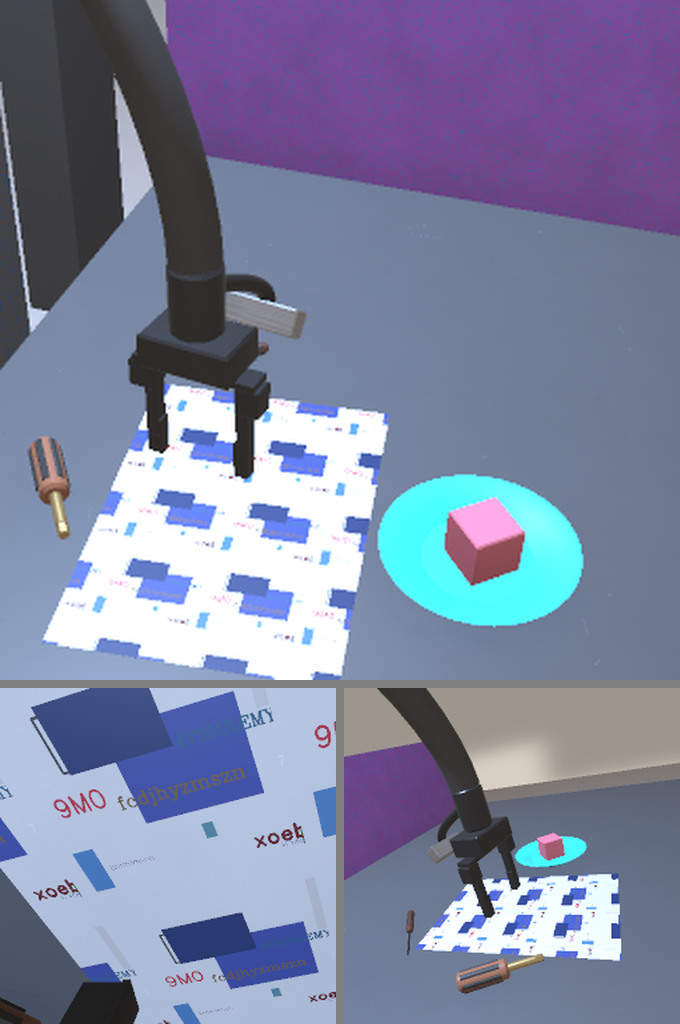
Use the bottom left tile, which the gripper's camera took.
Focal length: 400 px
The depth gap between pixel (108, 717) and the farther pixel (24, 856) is 1.2 inches.
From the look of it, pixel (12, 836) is 5.5 inches from the camera.
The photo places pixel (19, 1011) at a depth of 7.1 inches.
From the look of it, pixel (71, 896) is 5.8 inches from the camera.
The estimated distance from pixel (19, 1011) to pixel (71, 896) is 2.6 inches.
